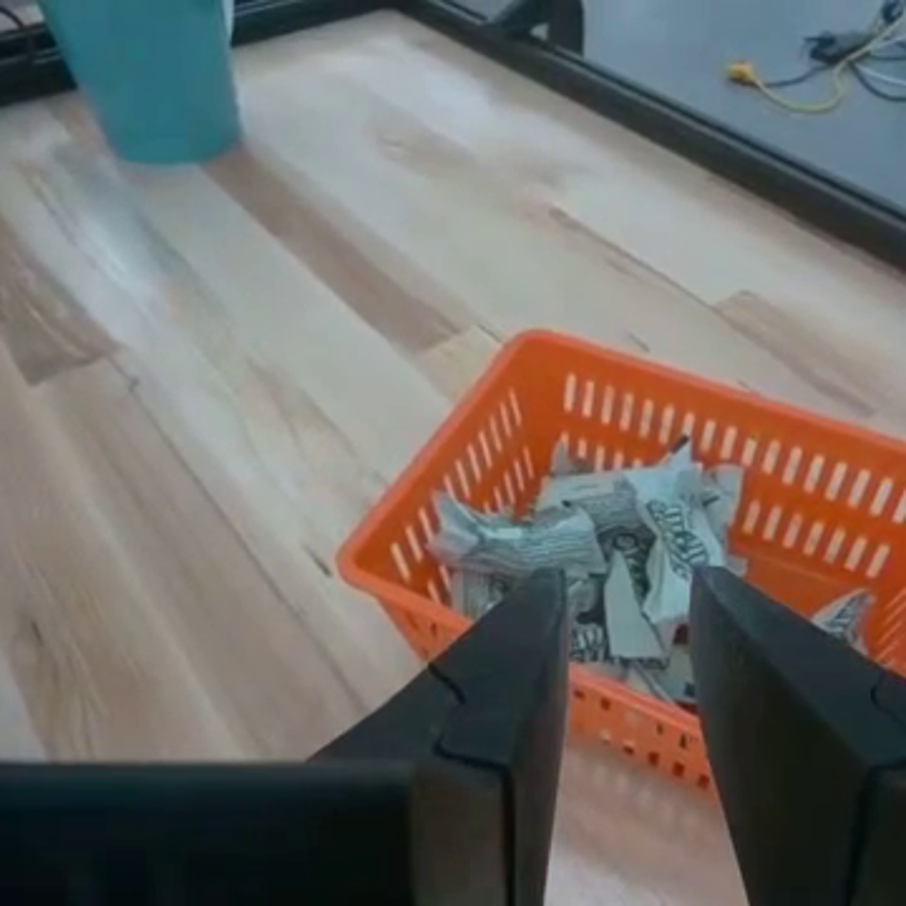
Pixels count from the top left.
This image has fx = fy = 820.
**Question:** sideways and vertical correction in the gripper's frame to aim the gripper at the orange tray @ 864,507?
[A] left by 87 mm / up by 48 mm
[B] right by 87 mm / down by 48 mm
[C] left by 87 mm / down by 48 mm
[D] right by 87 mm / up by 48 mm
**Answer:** B

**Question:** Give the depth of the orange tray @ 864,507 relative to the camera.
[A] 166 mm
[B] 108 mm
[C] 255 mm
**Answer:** C

